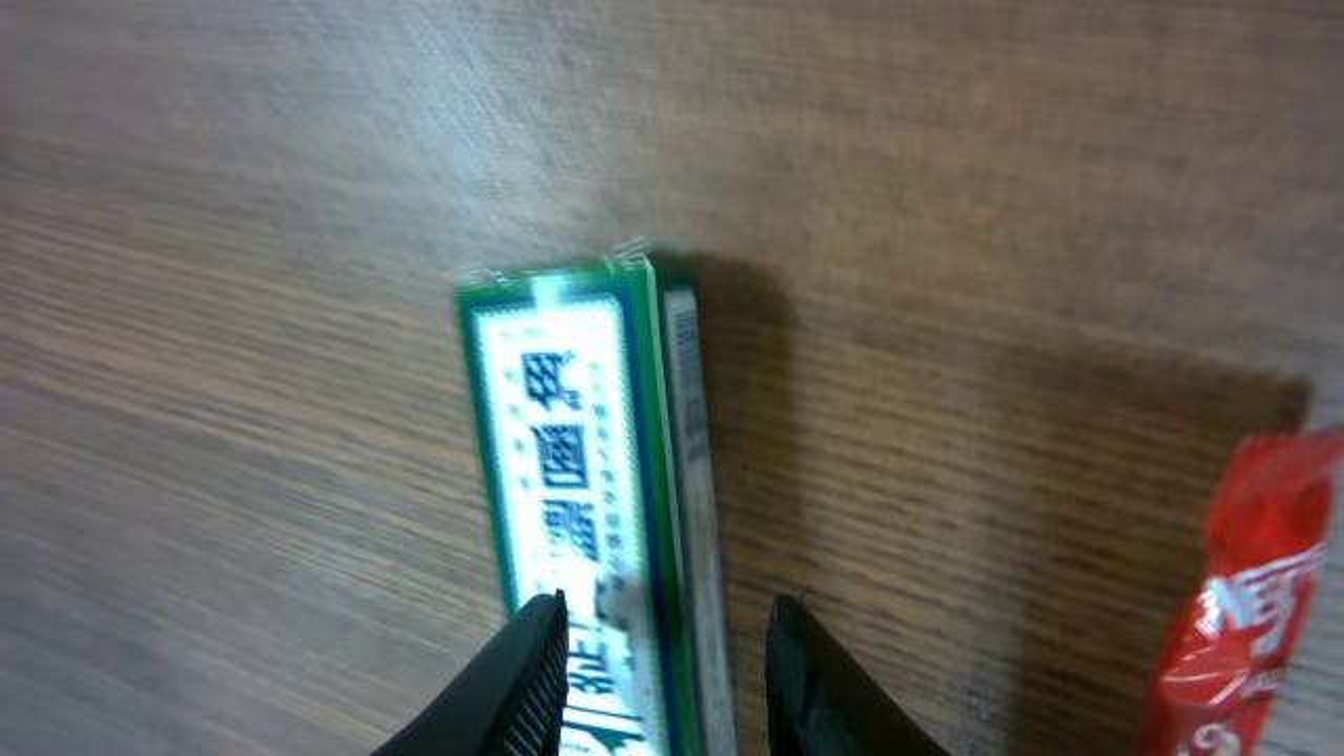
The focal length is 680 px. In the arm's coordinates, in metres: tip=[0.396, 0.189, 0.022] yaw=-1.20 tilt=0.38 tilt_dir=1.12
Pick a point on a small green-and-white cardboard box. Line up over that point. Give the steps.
Small green-and-white cardboard box: pixel (578, 423)
Going straight down, the gripper lands at: (671, 613)
Offset right in the picture ~ -0.014 m
Offset up in the picture ~ 0.027 m
Picture right, in the arm's axes = (cos(yaw), sin(yaw)) = (cos(-1.20), sin(-1.20)) = (0.362, -0.932)
Picture up, in the arm's axes = (-sin(yaw), cos(yaw)) = (0.932, 0.362)
Move = offset right * picture right + offset up * picture up = -0.014 * (0.362, -0.932) + 0.027 * (0.932, 0.362) = (0.020, 0.023) m
Target = tip + move = (0.396, 0.189) + (0.020, 0.023) = (0.416, 0.212) m
Length of the move = sqrt(0.020**2 + 0.023**2) = 0.030 m
Lined up already (within 0.02 m)? 0.030 >= 0.02, so no
